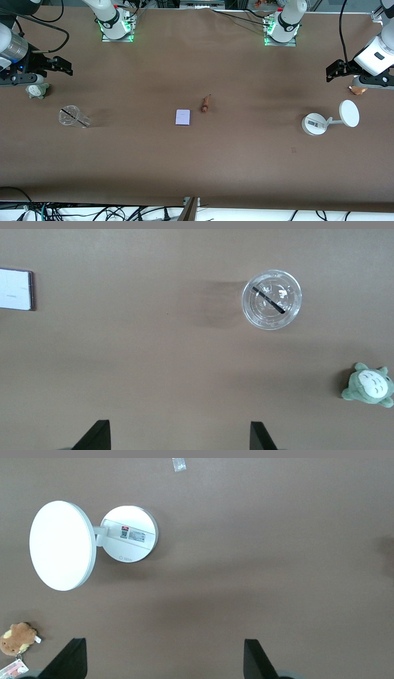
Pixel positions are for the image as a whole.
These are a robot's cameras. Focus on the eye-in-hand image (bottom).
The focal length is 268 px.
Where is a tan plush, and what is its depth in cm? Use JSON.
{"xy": [17, 637], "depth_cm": 59.2}
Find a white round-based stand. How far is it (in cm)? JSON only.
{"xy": [129, 533], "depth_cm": 55.2}
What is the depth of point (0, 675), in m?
0.630
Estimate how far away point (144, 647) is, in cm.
61.6
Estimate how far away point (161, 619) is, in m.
0.604
